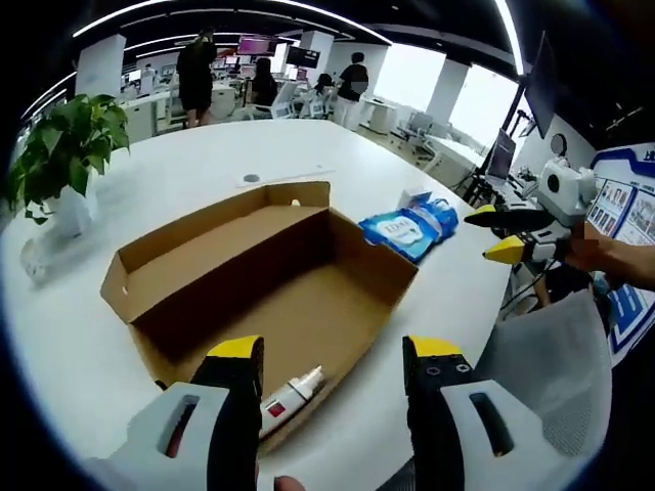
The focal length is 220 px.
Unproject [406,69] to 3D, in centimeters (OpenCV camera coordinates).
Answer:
(176.3, -431.6, 381.9)

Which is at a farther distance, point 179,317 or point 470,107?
point 470,107

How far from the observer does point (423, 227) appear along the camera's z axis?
43.7 cm

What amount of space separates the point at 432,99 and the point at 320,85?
9.505 feet

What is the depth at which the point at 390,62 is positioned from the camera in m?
4.002

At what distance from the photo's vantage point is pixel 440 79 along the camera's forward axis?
3.427 meters

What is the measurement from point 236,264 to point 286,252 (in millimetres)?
77

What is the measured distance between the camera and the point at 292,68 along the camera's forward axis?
2881 mm

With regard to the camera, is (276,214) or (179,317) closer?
(179,317)

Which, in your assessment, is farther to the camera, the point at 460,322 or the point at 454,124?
the point at 454,124

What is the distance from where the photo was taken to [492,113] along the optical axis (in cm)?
298.2

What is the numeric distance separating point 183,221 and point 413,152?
4.407 metres

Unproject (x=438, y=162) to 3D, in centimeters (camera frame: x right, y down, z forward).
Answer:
(127.0, -100.8, 231.5)

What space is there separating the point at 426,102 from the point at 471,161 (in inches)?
130.74

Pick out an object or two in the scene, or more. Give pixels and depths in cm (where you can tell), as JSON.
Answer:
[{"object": "shoe box", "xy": [261, 286], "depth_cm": 27.8}, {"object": "blue wipes pack", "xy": [409, 227], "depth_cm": 42.3}, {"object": "white table", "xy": [154, 154]}, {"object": "small white tube", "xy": [292, 394], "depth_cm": 17.4}, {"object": "potted plant", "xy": [56, 154]}]

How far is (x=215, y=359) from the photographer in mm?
73

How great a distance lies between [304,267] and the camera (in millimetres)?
330

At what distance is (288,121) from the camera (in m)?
0.967
